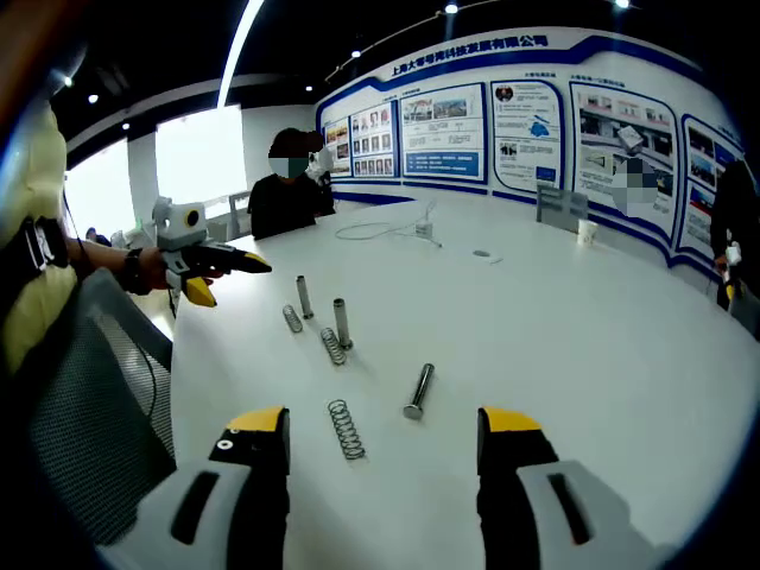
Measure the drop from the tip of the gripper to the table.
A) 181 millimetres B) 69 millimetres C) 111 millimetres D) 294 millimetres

B

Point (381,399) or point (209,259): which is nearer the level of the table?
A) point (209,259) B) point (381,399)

B

